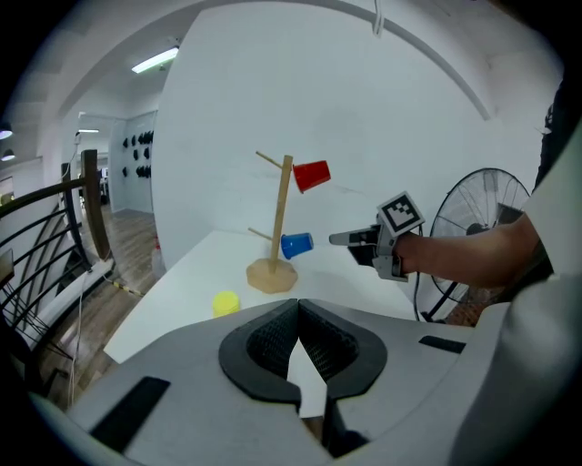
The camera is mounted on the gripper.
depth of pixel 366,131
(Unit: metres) 0.485 m
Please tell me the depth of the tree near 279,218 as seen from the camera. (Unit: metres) 0.345 m
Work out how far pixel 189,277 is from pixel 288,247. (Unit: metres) 0.304 m
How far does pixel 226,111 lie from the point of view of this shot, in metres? 0.434 m
